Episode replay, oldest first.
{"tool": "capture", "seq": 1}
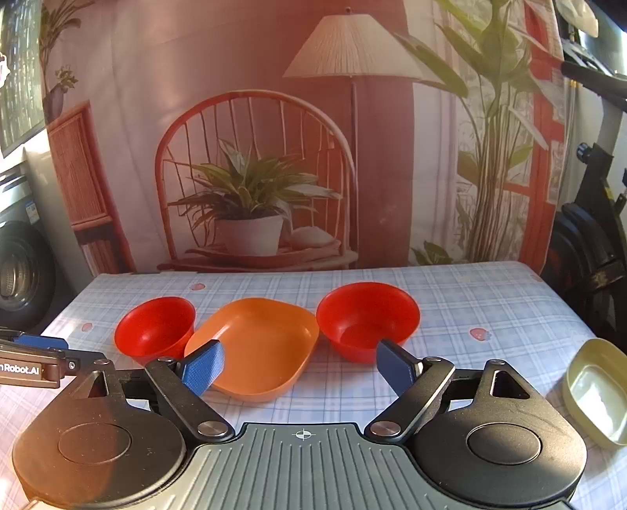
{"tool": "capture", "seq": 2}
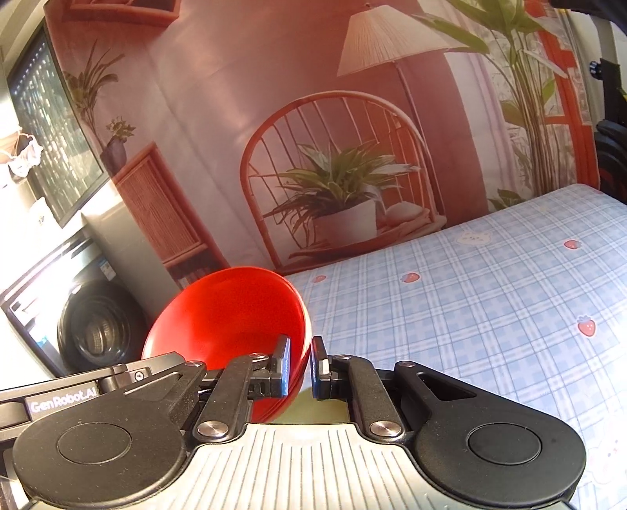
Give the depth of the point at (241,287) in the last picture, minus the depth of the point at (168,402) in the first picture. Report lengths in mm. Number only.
122
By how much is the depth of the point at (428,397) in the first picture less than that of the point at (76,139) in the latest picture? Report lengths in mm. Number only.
1164
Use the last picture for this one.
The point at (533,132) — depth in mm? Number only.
443
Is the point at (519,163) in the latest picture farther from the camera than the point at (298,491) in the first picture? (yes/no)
yes
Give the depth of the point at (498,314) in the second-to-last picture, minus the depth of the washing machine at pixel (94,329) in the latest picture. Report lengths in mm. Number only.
-786
